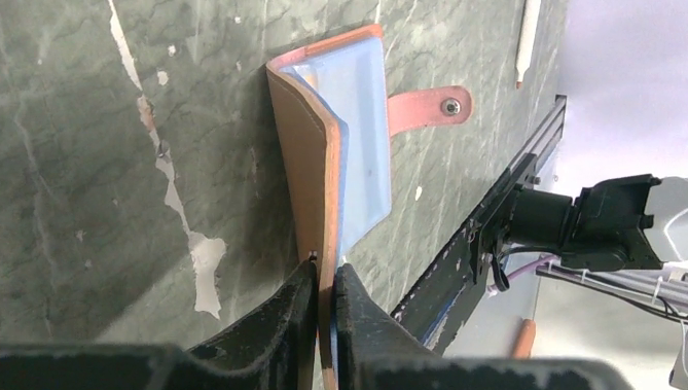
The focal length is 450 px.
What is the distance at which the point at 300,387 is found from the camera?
92 mm

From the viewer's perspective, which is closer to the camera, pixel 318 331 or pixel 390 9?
pixel 318 331

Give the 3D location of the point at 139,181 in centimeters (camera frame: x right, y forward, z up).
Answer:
(-6.3, 13.6, 0.4)

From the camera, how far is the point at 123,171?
0.432ft

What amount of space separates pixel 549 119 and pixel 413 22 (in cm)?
44.5

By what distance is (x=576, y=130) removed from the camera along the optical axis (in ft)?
2.299

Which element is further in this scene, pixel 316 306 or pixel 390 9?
pixel 390 9

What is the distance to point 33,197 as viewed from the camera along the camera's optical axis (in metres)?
0.113

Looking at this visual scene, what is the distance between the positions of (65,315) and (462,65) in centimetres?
29.2

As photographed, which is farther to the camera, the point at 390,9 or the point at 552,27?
the point at 552,27

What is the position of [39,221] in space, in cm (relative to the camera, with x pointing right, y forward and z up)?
(-8.0, 11.5, -0.7)

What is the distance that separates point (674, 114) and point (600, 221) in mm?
326

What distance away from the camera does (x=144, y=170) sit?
0.137 m

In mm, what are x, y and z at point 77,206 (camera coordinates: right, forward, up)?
(-74, 123, -3)

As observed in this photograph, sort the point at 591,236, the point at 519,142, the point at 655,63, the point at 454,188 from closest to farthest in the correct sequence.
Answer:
1. the point at 454,188
2. the point at 591,236
3. the point at 519,142
4. the point at 655,63

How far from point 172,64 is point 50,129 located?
1.59 inches

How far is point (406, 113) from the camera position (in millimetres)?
257

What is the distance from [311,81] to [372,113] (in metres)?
0.046

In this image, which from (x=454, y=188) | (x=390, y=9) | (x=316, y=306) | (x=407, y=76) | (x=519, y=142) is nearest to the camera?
(x=316, y=306)

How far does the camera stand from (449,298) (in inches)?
16.04

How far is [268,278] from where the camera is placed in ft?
0.639

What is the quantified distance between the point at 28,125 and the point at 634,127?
0.743m

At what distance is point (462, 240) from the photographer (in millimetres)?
407
